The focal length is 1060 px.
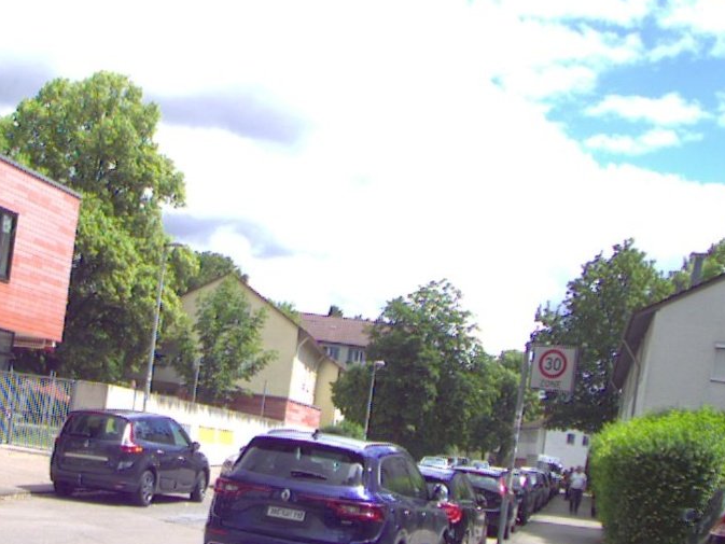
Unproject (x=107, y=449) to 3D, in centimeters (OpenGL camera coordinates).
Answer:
(-431, -286, -1750)

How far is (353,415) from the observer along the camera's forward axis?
7081 cm

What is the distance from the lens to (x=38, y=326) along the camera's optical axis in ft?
99.5

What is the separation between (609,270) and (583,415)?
363 inches

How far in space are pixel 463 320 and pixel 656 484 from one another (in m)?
51.2

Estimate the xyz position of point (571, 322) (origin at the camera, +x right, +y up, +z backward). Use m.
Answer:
(13.46, -3.48, -74.69)

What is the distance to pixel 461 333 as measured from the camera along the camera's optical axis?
7121cm

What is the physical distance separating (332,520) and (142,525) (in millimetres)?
6466

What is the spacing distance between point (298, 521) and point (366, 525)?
0.61 m

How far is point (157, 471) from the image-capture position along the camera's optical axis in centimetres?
1848

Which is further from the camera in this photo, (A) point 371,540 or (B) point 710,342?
(B) point 710,342

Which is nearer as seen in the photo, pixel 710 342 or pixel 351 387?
pixel 710 342

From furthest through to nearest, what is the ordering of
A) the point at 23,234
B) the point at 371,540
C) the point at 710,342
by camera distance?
the point at 710,342, the point at 23,234, the point at 371,540

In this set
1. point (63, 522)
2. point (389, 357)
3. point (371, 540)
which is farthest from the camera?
point (389, 357)

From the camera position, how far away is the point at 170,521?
16.0 metres

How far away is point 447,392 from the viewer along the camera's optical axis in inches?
2779

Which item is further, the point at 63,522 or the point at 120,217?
the point at 120,217

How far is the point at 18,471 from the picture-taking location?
20402 millimetres

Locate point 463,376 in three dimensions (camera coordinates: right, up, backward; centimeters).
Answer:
(617, -643, -6930)

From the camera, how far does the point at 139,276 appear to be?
56585 millimetres

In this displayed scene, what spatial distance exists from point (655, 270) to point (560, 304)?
6.13m

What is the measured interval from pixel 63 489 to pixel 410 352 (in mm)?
52257

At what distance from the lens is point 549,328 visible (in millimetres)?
76599
